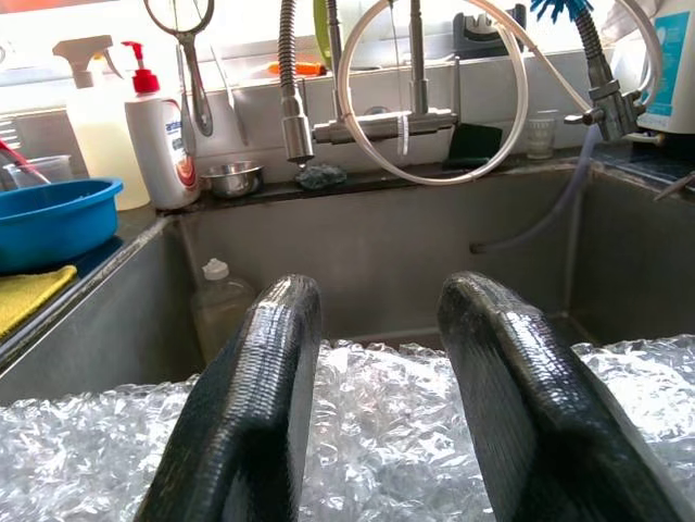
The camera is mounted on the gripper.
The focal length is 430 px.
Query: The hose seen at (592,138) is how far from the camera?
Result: Approximately 533 millimeters
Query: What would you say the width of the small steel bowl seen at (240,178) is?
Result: Approximately 68 millimeters
